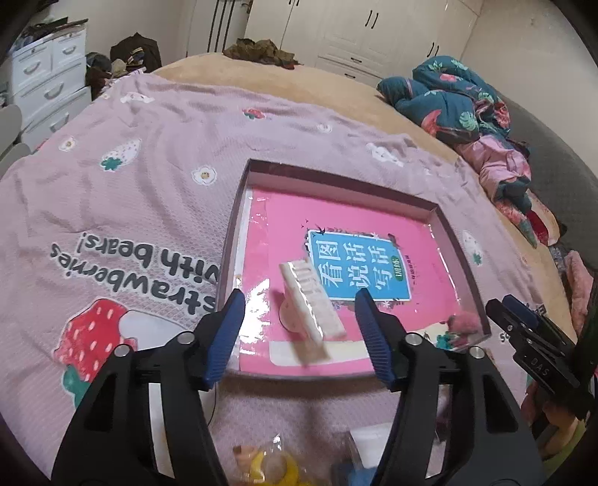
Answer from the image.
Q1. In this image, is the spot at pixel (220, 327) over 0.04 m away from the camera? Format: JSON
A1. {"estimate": true}

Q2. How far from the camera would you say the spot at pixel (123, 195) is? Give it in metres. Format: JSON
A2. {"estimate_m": 0.206}

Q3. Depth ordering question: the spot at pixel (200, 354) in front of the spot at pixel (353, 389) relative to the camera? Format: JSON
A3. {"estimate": true}

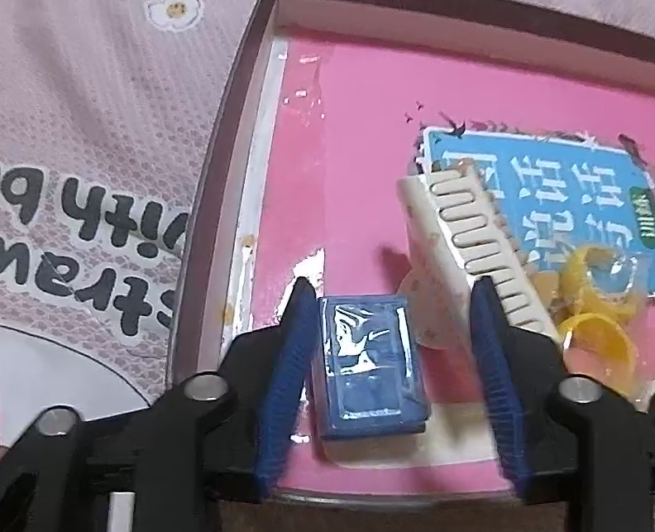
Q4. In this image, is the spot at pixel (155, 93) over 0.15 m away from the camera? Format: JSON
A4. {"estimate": true}

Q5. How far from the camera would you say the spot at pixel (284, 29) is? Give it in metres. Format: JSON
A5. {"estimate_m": 0.242}

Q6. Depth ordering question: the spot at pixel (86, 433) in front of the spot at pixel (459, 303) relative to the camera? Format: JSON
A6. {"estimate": true}

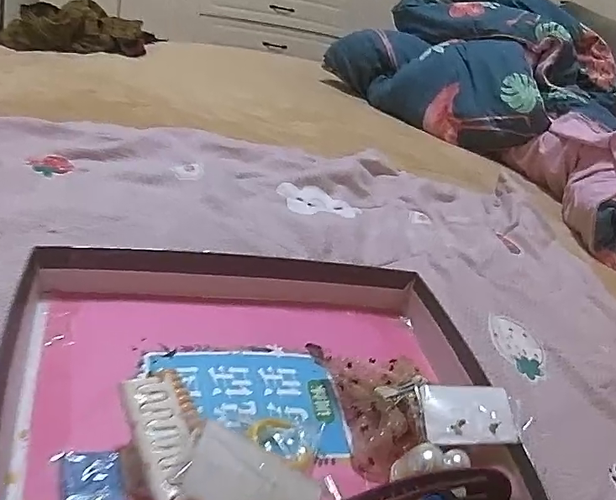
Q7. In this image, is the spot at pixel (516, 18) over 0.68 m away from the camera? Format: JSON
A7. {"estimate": true}

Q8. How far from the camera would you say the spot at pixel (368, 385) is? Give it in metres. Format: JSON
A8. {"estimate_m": 0.311}

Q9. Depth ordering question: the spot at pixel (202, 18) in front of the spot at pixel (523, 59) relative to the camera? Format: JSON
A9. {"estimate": false}

